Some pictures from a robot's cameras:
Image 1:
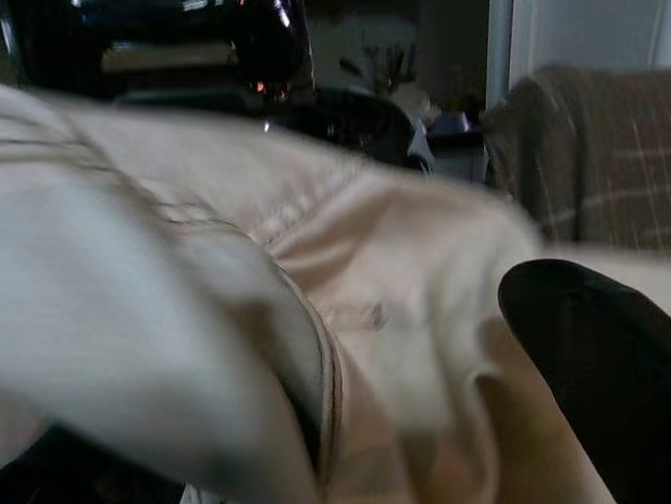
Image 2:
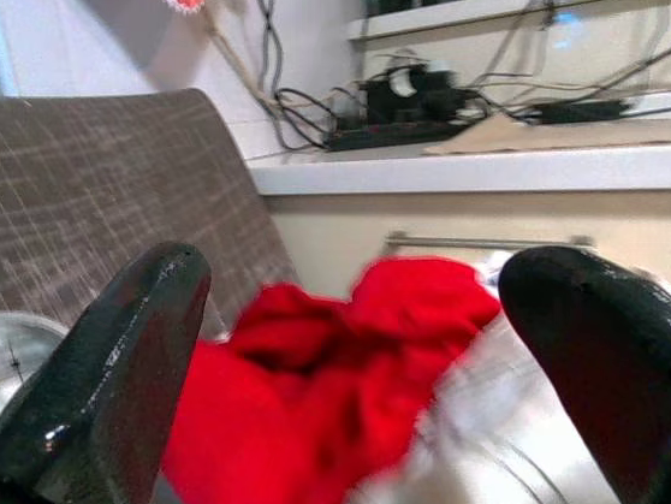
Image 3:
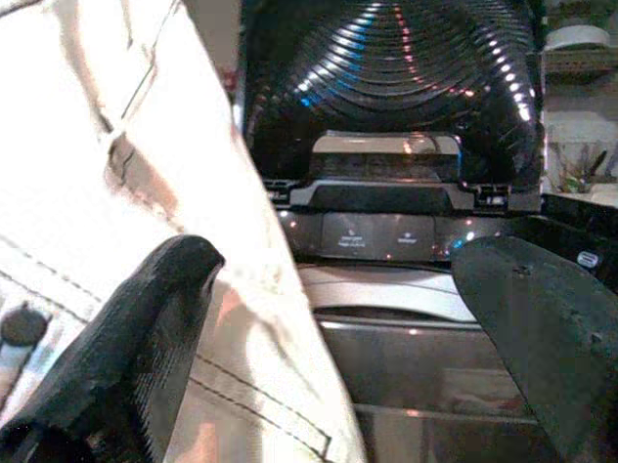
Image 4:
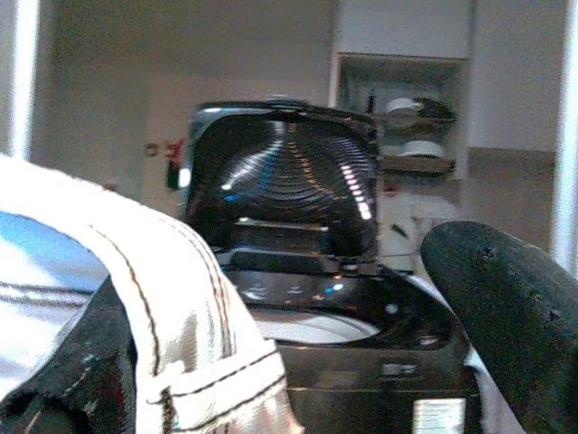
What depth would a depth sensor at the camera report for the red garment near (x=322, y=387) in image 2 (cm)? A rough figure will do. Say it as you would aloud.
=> twenty-five centimetres
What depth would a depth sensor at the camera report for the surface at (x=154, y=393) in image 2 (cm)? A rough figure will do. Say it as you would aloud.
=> seven centimetres
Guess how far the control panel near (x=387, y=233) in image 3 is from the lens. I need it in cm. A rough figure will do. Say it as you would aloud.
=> sixty-two centimetres
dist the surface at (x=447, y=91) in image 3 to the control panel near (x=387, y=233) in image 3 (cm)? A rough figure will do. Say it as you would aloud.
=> twenty-three centimetres
